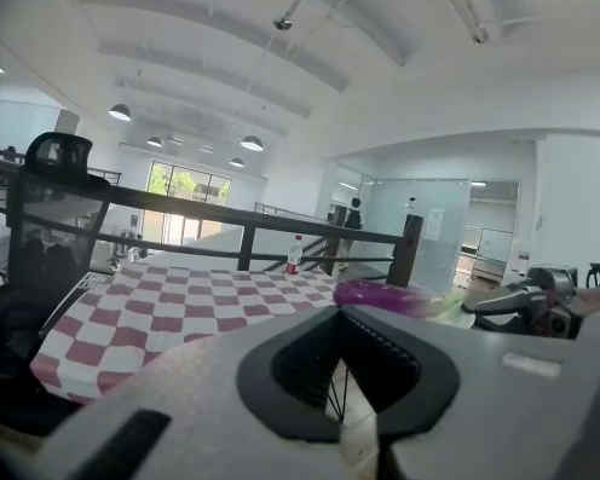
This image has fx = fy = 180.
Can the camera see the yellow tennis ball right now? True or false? false
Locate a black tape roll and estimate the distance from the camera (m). not in the image
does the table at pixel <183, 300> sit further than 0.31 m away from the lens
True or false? true
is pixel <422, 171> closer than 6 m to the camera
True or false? true
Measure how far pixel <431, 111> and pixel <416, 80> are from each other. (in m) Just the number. 0.72
